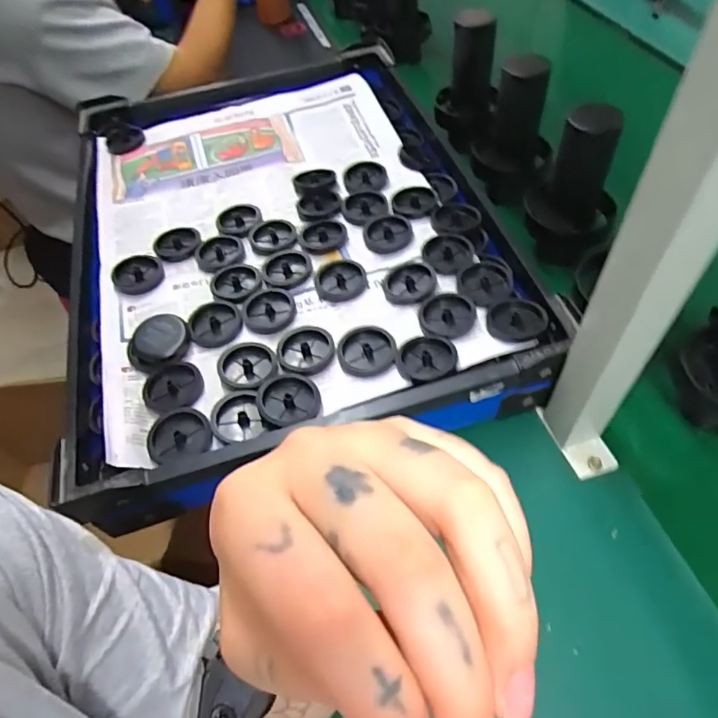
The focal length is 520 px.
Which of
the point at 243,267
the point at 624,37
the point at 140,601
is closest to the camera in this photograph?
the point at 140,601

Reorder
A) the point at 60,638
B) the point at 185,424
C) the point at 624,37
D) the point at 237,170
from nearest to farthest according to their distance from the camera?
1. the point at 60,638
2. the point at 185,424
3. the point at 237,170
4. the point at 624,37

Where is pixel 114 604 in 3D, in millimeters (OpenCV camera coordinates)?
(-129, 130, 278)

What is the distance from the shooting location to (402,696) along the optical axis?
10.7 centimetres

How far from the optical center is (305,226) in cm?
59.7

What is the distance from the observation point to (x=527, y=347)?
46.0 cm

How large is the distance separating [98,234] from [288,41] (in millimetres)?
631

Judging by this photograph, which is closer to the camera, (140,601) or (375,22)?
(140,601)

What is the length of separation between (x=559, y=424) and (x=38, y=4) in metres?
0.77

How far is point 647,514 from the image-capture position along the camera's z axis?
1.433 feet

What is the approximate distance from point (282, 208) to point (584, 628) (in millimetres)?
521

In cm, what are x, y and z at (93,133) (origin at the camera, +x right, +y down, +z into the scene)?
(-35.5, -30.1, 70.1)

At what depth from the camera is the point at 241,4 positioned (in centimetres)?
104.2

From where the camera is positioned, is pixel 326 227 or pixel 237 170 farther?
pixel 237 170

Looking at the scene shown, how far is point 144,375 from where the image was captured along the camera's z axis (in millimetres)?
487

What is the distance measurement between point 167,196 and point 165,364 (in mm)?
261

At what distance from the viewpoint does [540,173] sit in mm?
619

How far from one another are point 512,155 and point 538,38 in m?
0.88

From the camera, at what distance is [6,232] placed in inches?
63.13

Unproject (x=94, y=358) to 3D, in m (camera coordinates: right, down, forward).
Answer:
(-0.257, 0.000, 0.510)

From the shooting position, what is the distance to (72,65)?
2.227 ft

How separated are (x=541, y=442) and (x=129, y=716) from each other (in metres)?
0.38
